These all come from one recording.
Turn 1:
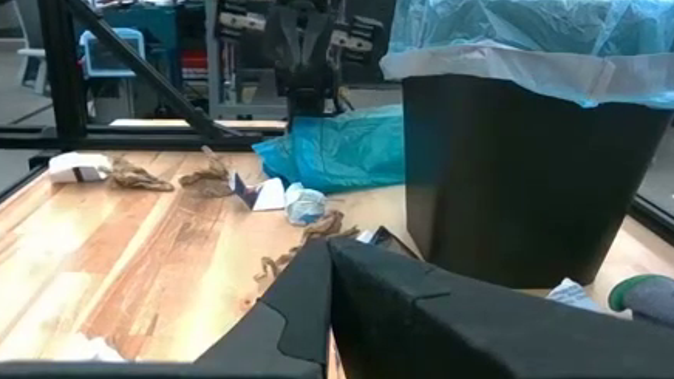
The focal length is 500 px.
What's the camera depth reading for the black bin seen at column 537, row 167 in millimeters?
403
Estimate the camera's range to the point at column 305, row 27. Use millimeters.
517
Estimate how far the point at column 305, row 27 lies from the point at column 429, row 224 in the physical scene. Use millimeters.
237
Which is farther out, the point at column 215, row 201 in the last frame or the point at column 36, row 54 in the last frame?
point at column 36, row 54 in the last frame
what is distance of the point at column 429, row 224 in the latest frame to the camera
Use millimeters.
476
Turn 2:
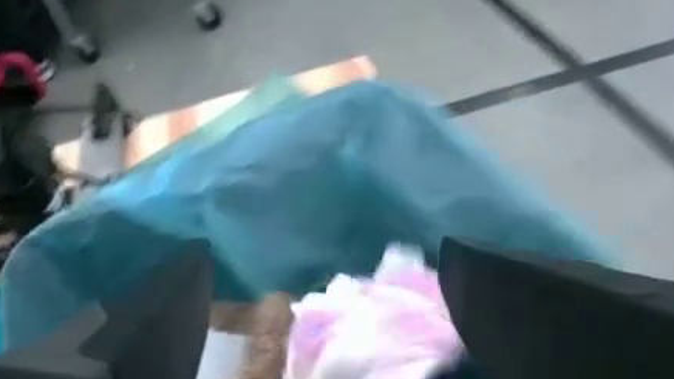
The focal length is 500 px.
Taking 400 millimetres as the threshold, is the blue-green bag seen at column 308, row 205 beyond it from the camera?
No
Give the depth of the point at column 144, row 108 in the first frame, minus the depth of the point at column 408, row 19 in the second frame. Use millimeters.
600
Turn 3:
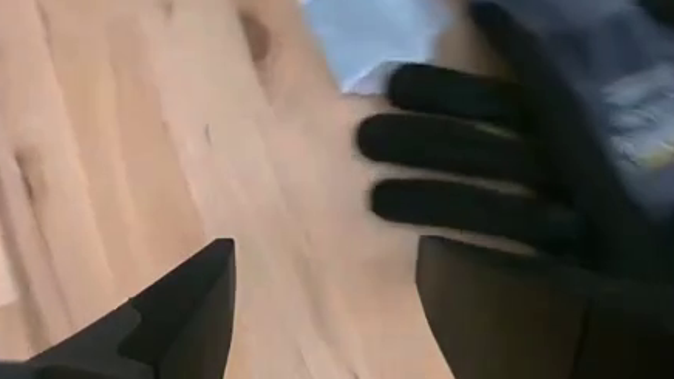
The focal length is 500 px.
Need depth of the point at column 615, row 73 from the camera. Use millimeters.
199
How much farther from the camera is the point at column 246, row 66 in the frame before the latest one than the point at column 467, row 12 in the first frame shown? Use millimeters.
1663
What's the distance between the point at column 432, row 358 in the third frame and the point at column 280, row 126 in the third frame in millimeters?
120
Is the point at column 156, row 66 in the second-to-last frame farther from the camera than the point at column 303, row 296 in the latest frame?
Yes
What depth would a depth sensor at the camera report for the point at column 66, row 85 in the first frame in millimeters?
700
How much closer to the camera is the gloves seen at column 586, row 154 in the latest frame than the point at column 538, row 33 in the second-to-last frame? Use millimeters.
1732
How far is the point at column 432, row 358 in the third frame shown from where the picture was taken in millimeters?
222
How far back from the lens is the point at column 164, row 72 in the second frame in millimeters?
2073
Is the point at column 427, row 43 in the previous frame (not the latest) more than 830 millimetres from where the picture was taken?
Yes
